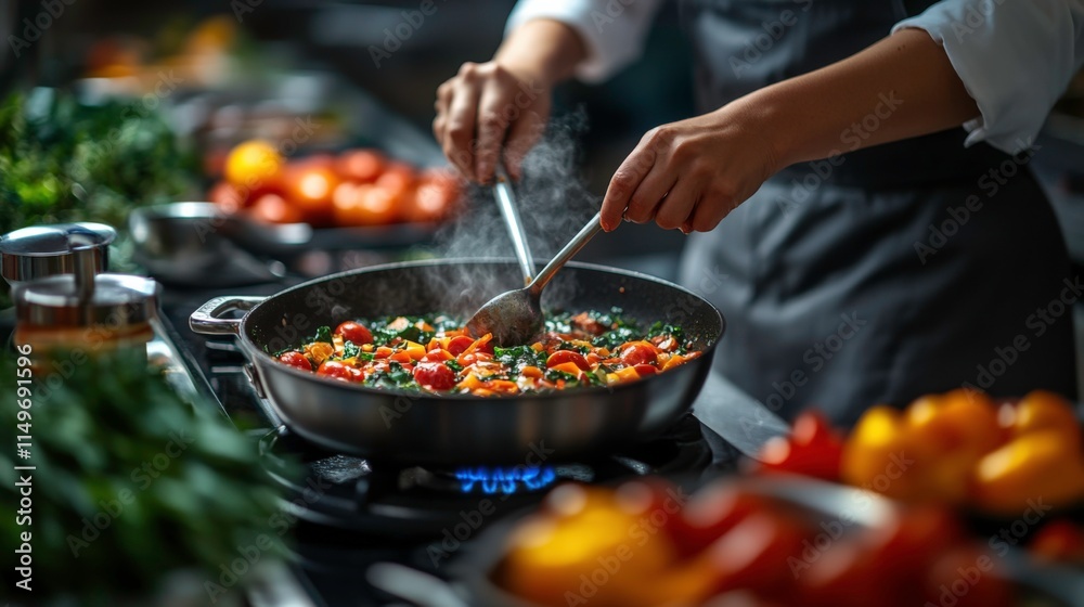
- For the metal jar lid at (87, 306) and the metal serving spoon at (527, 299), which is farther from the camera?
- the metal serving spoon
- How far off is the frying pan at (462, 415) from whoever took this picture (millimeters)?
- around 909 mm
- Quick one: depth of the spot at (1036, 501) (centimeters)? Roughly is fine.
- around 85 cm
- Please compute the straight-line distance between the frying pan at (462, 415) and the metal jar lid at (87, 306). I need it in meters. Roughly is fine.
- around 0.22 m
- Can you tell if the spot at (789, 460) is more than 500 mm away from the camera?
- yes
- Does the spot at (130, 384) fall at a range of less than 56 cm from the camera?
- no
